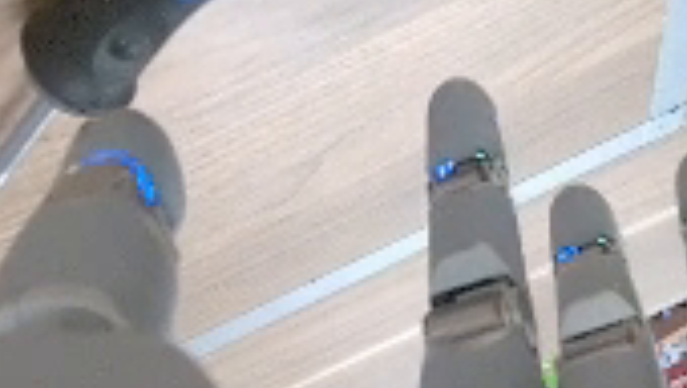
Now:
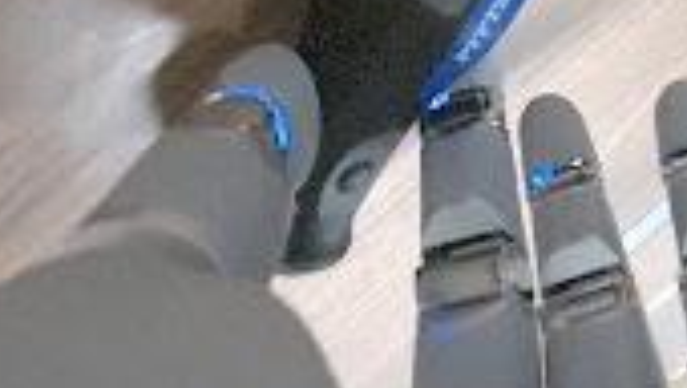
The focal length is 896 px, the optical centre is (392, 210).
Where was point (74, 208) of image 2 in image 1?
out of view
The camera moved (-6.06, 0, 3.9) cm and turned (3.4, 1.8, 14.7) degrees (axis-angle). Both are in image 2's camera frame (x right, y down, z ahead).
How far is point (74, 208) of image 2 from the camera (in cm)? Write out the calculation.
Match in image 1: out of view, so can't triangulate
Depth ≈ 16.1 cm
